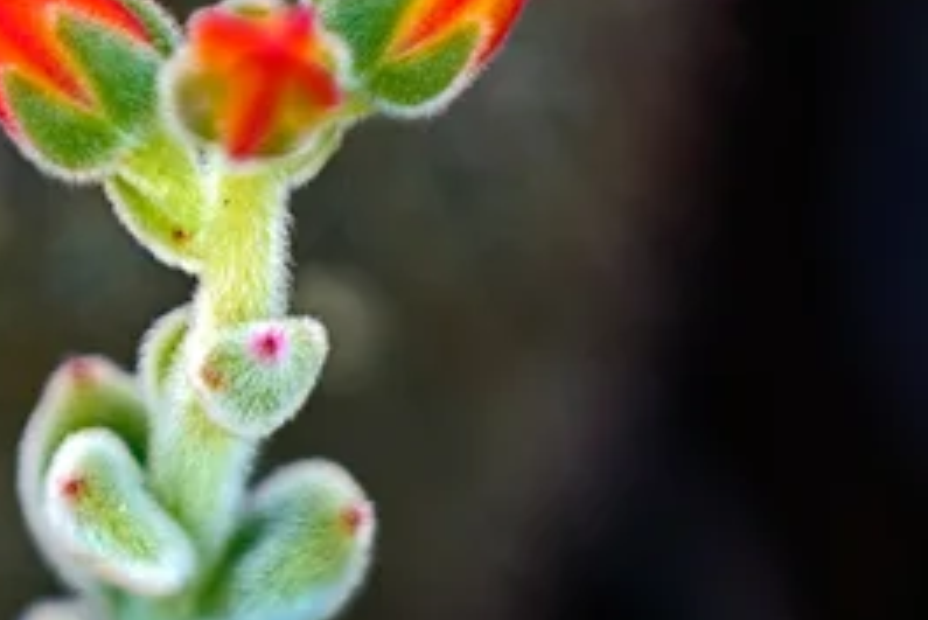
sensor-to-hairy stem located at [218, 306] distance (inches): 12
distance from camera to the fuzzy flower bud located at [57, 57] (inches): 12
pixel [145, 148] z distance from camera (inches): 12
pixel [397, 19] depth (from camera) (inches): 12
pixel [43, 68] depth from viewpoint (inches): 12
pixel [337, 544] camera depth (inches): 13
est. distance pixel [43, 68] to pixel [337, 544] (inches): 2
